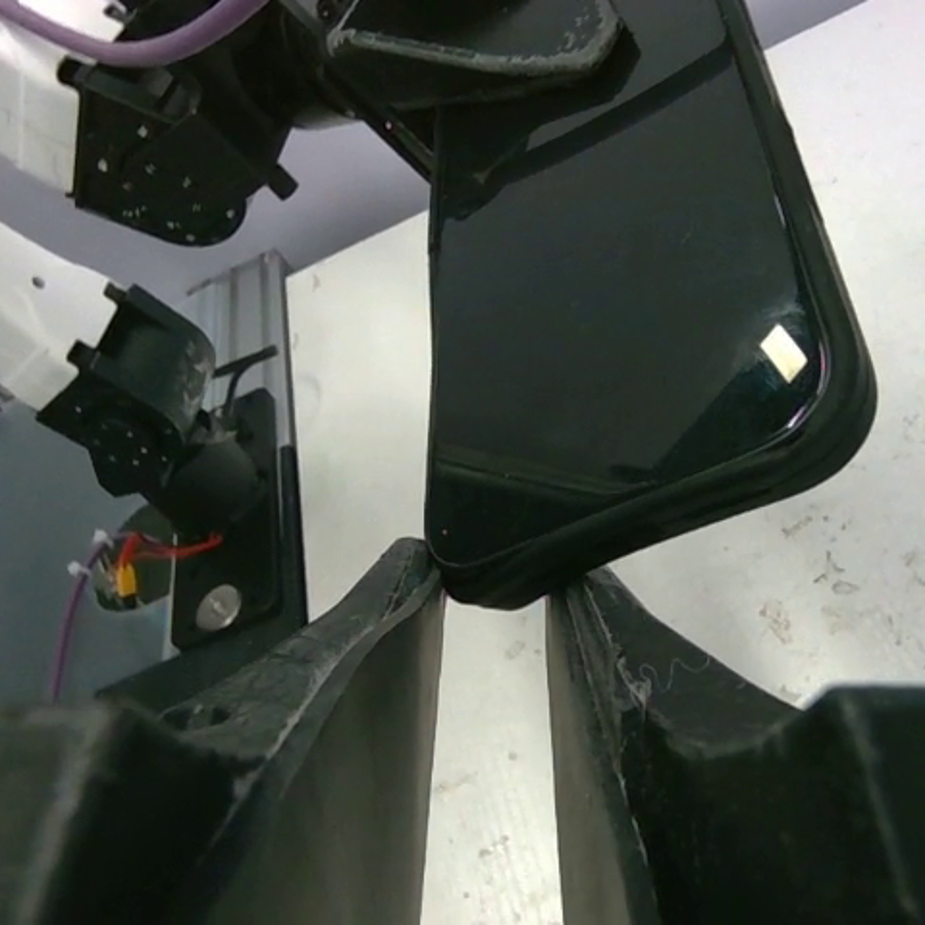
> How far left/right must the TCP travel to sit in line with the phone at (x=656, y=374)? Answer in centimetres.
2.4cm right
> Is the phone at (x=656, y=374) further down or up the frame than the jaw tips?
up
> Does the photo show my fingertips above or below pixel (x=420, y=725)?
above
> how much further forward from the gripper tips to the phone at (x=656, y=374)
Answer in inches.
0.2in
